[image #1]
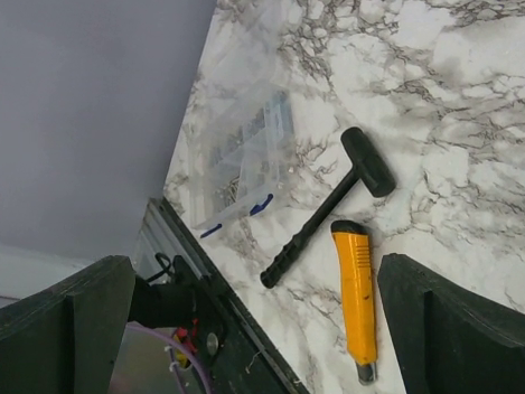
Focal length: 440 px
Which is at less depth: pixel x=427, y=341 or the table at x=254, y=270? pixel x=427, y=341
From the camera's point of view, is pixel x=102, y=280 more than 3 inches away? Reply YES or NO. YES
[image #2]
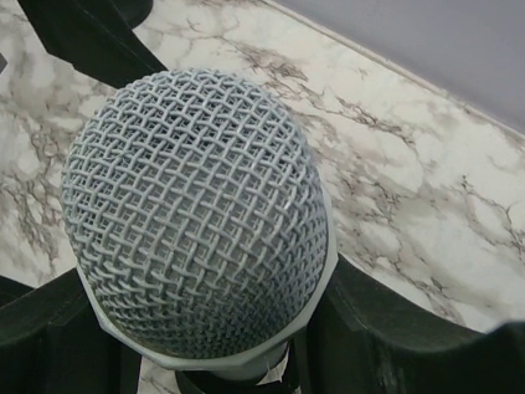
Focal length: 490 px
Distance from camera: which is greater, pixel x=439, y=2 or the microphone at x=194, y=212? pixel x=439, y=2
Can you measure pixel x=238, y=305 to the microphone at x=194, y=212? around 0.7 inches
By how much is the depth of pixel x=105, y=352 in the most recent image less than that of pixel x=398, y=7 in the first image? 12.1 inches
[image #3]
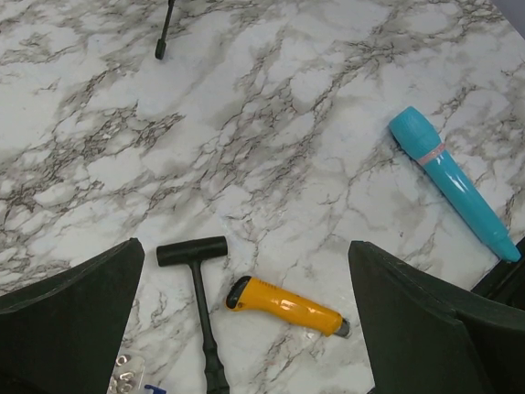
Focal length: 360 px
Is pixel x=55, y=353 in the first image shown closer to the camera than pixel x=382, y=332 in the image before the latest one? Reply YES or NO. NO
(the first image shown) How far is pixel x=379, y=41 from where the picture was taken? around 16.4 inches
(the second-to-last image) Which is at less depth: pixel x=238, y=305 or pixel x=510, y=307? pixel x=238, y=305
